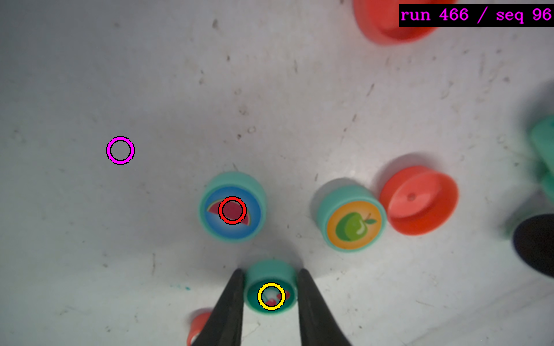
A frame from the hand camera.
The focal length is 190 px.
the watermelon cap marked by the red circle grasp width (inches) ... 1
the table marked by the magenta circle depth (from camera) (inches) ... 3
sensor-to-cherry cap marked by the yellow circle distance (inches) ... 4
